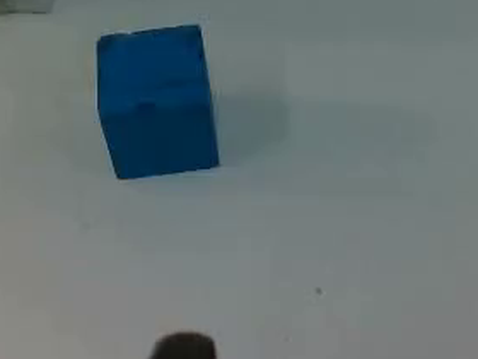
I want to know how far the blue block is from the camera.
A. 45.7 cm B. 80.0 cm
A

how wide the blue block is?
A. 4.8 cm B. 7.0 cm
A

